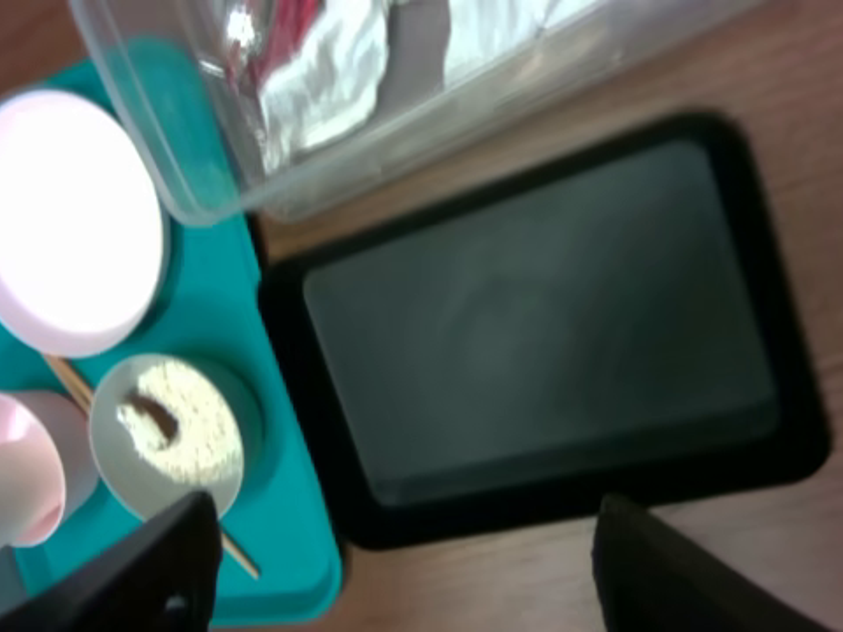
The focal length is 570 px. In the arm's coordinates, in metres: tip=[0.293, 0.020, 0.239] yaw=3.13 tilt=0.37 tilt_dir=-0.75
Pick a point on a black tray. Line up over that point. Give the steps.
Black tray: at (540, 341)
Where the gripper would land: (527, 299)
Offset right in the image ≈ 0.009 m
Offset up in the image ≈ -0.025 m
Image right, in the arm's axes = (cos(yaw), sin(yaw)) = (cos(3.13), sin(3.13)) = (-1.000, 0.012)
Image up, in the arm's axes = (-sin(yaw), cos(yaw)) = (-0.012, -1.000)
Move = offset right × image right + offset up × image up = 0.009 × (-1.000, 0.012) + (-0.025) × (-0.012, -1.000) = (-0.009, 0.025) m
New position = tip + move = (0.293, 0.020) + (-0.009, 0.025) = (0.284, 0.045) m
Distance to move = √((-0.009)² + 0.025²) = 0.027 m
Lined up already (within 0.02 m)? 0.027 ≥ 0.02, so no
